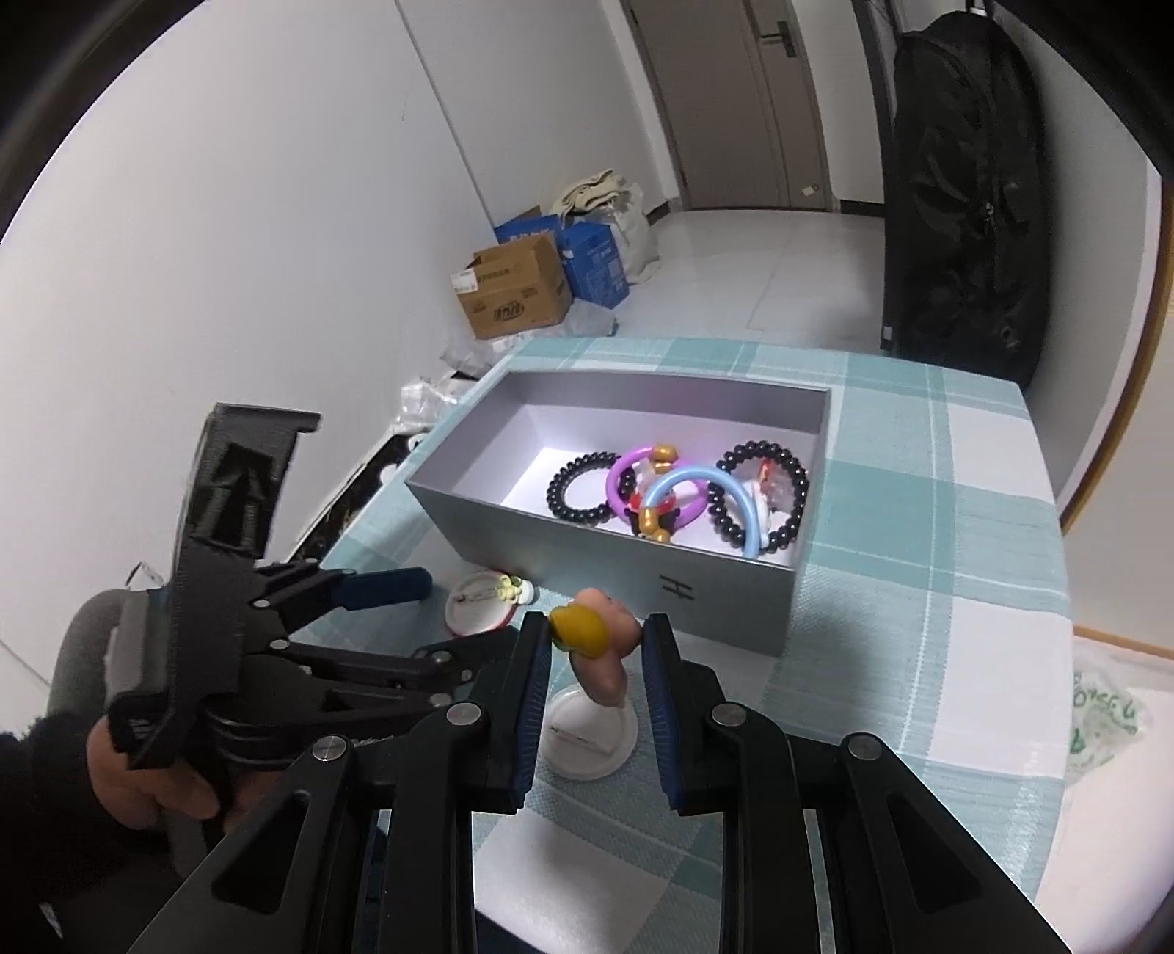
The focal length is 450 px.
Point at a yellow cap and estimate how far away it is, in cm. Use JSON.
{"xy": [580, 630], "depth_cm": 11.2}
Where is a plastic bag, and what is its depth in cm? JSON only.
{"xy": [470, 356], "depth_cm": 115.3}
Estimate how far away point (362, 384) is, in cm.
100.3
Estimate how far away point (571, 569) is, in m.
0.188
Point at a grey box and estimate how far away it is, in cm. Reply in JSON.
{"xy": [483, 481], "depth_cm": 25.7}
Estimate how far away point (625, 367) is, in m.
0.343
